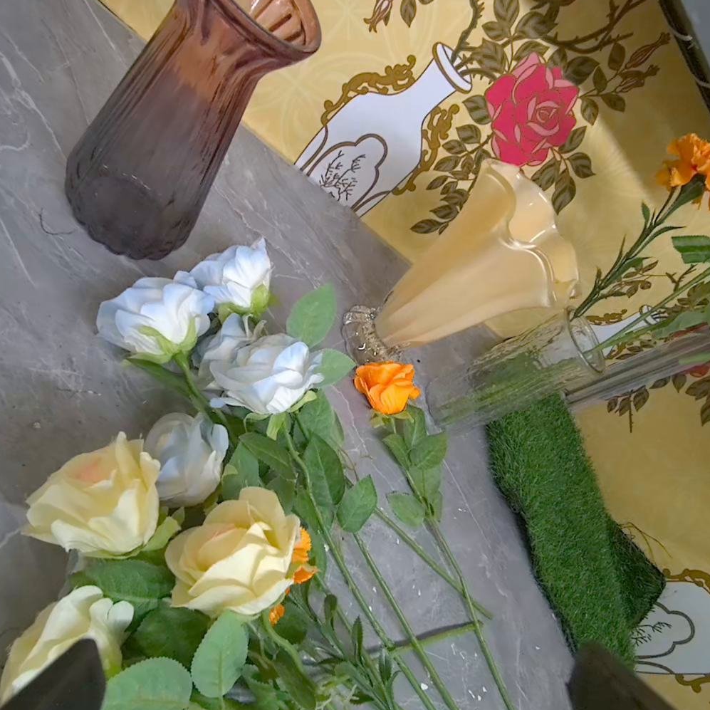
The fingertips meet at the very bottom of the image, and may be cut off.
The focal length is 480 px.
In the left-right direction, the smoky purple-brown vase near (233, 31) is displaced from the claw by 2.1 inches to the left.
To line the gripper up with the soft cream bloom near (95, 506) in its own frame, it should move 4.7 inches to the left and 2.7 inches down.
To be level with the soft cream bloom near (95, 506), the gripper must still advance 5.1 inches.
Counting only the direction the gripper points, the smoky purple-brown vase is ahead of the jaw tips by 10.4 inches.
